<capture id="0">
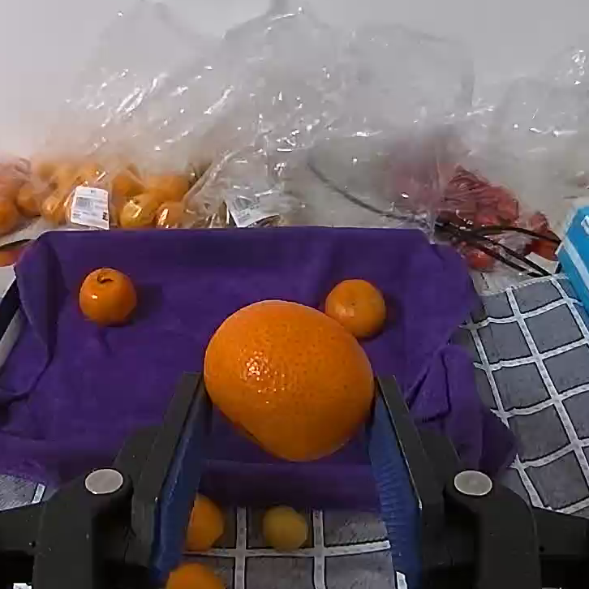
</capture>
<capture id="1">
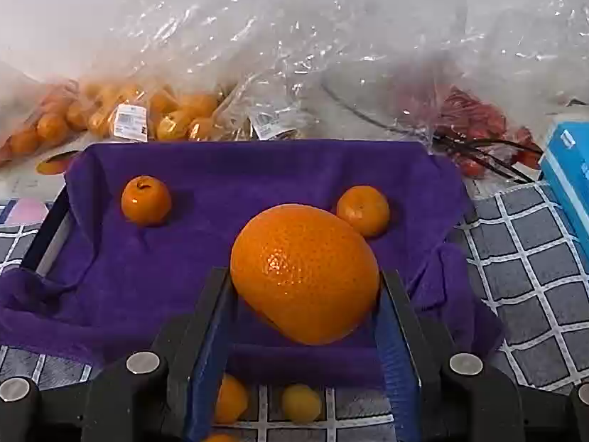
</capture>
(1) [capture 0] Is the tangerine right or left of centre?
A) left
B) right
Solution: A
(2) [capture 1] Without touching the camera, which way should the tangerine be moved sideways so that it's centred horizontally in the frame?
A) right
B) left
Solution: A
